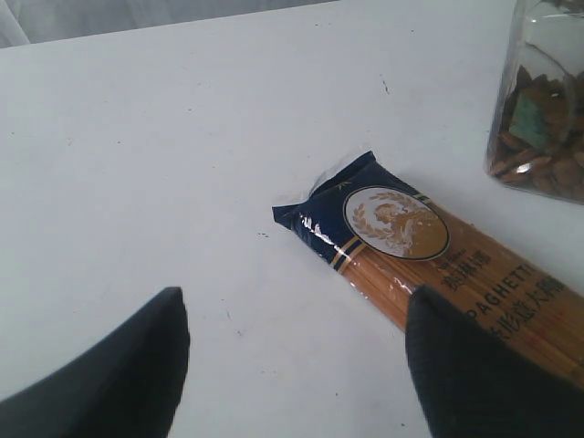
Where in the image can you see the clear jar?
(543, 101)

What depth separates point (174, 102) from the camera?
49.6cm

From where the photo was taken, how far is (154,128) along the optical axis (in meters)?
0.460

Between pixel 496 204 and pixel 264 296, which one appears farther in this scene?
pixel 496 204

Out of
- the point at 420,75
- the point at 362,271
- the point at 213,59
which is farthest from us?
the point at 213,59

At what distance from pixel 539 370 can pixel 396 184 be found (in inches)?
9.37

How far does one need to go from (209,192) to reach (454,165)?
0.199 m

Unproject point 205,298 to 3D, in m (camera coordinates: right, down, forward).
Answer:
(-0.055, 0.065, 0.292)

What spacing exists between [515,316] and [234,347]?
15.3 cm

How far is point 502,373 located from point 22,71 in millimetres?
704

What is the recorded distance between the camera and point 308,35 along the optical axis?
591mm

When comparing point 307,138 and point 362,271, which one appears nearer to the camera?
point 362,271

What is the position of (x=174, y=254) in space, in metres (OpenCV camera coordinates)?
(-0.084, 0.040, 0.325)

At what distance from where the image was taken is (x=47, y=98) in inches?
21.40

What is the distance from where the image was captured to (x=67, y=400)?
69mm

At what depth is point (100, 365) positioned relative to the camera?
0.262ft

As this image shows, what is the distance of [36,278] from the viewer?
0.324 meters

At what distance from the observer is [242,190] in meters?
0.368
